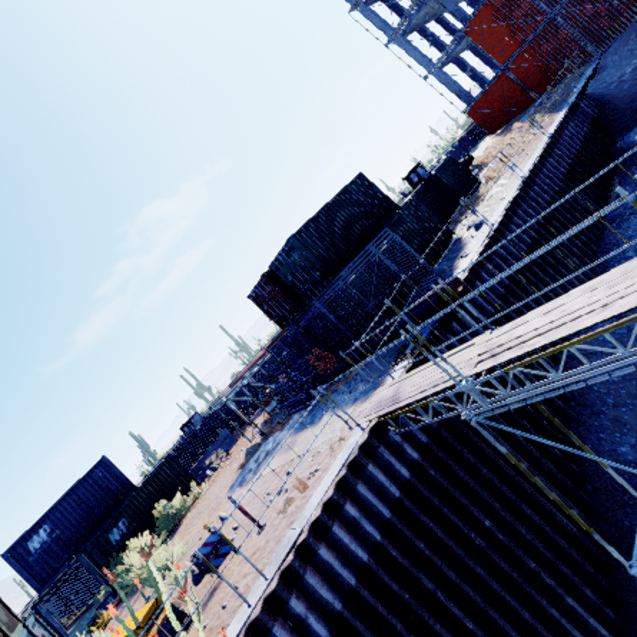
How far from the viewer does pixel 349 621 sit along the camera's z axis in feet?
28.4

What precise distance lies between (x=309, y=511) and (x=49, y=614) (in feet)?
64.8

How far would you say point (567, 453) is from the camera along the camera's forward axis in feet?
42.9

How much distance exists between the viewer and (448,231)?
2091cm

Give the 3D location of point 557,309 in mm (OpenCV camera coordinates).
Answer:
(3713, -158, 7791)

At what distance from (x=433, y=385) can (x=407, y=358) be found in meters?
2.97

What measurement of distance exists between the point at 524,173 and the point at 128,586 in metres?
23.8

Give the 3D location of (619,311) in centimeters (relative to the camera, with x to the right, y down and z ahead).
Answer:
(379, -11, 641)

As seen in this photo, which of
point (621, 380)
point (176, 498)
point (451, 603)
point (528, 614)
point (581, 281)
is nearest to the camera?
point (451, 603)

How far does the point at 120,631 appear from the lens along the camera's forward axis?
9095mm

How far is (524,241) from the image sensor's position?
649 inches

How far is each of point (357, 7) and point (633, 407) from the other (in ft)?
119

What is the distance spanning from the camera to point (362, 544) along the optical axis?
9512mm

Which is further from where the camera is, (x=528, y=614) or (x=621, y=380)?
(x=621, y=380)

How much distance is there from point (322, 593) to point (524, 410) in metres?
7.34

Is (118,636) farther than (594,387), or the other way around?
(594,387)

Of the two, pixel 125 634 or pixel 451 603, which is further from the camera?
pixel 451 603

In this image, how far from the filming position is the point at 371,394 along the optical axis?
12599mm

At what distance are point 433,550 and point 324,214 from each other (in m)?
13.9

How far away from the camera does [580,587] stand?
11.3m

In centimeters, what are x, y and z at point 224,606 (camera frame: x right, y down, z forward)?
(-196, 576, 929)

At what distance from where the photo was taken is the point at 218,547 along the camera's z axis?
38.3 ft

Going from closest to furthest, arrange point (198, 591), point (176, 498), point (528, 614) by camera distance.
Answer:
point (528, 614) → point (198, 591) → point (176, 498)
